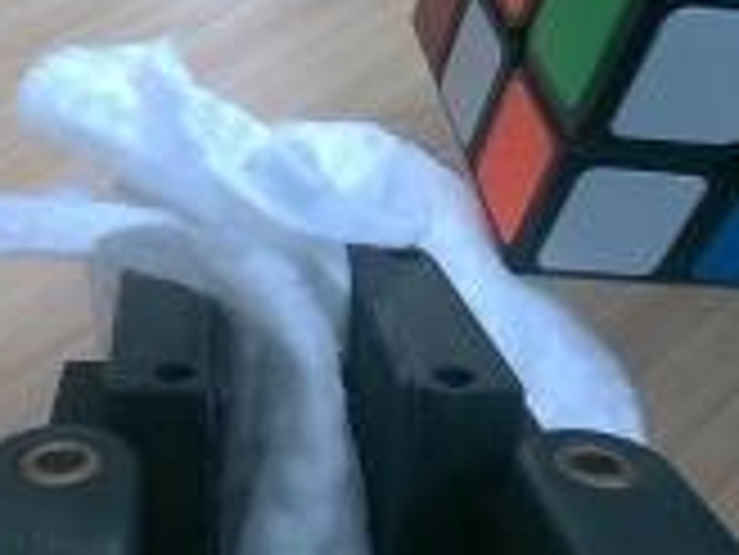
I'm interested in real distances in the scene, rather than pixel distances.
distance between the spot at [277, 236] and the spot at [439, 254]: 18 millimeters
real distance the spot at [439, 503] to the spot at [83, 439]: 28 millimeters
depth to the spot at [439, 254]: 102 millimeters
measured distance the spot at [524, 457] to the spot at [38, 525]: 35 millimeters
